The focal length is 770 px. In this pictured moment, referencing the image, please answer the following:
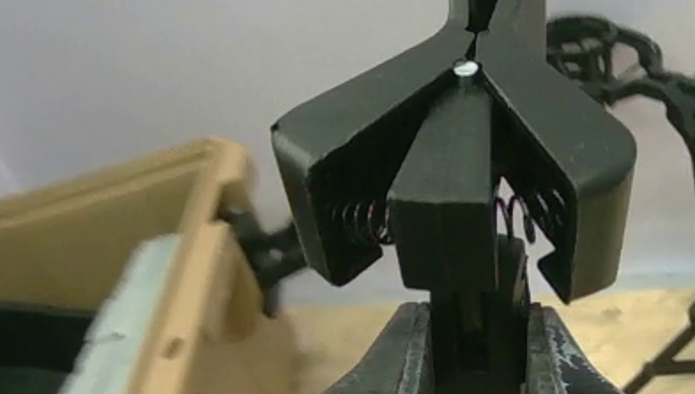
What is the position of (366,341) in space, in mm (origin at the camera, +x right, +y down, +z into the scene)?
(16, 110, 584)

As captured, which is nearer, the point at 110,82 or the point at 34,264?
the point at 34,264

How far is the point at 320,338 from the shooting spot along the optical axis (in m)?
0.606

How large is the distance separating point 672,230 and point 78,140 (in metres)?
0.482

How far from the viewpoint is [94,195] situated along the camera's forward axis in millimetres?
546

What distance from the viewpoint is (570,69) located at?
415 millimetres

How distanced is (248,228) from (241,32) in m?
0.161

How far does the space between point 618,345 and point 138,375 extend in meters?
0.302

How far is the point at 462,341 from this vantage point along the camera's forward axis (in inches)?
4.56

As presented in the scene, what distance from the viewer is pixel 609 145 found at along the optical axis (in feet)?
0.336

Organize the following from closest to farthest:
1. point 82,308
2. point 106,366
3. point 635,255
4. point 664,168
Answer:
1. point 106,366
2. point 664,168
3. point 635,255
4. point 82,308

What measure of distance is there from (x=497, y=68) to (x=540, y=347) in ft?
0.144

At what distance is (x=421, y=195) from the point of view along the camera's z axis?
3.94 inches

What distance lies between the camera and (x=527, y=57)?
0.397 ft

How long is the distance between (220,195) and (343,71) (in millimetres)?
135

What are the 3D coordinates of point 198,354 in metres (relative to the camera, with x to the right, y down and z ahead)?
(-0.064, 0.070, 0.353)

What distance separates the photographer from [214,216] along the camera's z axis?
1.503 ft

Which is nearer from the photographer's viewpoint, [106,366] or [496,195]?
[496,195]

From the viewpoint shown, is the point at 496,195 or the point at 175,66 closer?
the point at 496,195

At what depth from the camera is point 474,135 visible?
11.0 cm

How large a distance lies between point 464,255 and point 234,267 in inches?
13.37

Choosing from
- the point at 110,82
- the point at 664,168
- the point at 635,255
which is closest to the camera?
the point at 664,168

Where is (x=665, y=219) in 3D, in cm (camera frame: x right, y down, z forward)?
(22.6, 1.6, 51.9)
